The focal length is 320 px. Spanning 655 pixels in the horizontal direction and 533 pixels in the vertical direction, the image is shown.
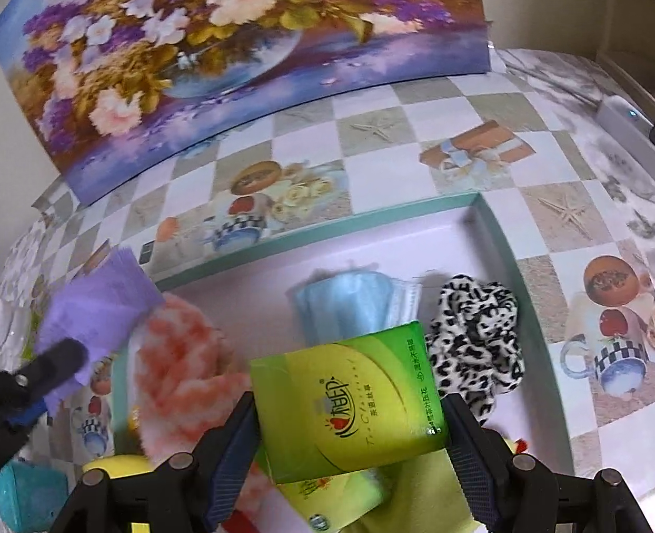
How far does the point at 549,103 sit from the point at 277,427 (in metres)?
0.38

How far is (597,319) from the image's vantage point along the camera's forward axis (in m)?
0.16

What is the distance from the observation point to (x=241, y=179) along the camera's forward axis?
0.30m

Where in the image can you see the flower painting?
[217, 40]

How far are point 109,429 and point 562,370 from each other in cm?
36.8

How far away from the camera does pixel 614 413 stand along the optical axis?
0.13 m

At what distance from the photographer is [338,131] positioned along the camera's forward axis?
0.29 m

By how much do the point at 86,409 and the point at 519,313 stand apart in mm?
387

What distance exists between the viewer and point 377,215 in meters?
0.21

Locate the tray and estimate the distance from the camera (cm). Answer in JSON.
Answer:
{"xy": [322, 235], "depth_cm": 21.8}

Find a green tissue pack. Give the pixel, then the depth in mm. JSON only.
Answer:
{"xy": [348, 401], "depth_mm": 98}

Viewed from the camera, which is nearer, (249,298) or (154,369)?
(154,369)

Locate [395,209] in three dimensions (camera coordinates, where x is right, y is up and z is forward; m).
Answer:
(0.043, 0.037, 0.204)

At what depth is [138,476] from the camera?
0.06 m

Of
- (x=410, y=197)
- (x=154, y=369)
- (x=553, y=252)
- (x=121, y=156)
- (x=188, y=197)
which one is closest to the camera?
(x=154, y=369)

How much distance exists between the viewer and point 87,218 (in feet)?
1.29

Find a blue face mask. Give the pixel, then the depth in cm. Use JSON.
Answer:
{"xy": [348, 303], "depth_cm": 18.2}

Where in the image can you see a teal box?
(30, 493)

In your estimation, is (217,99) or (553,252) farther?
(217,99)

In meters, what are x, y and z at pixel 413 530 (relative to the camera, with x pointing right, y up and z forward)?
(0.032, -0.102, 0.092)

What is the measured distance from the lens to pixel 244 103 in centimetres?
33.1

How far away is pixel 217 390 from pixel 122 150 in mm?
372

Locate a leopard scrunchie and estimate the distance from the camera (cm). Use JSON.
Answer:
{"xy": [477, 330], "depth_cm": 15.8}
